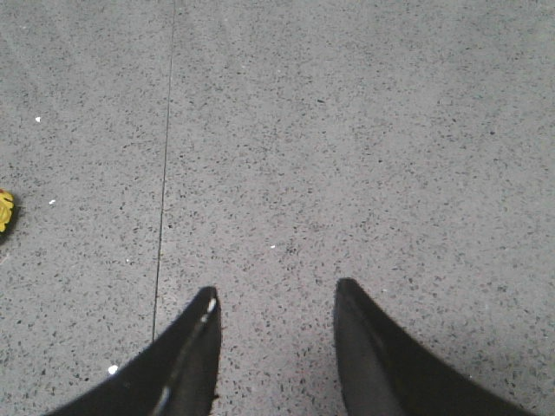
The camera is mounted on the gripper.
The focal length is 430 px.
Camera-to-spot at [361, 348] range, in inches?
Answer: 3.5 inches or so.
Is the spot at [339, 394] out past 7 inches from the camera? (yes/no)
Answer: yes
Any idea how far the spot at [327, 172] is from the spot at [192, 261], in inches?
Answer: 4.4 inches
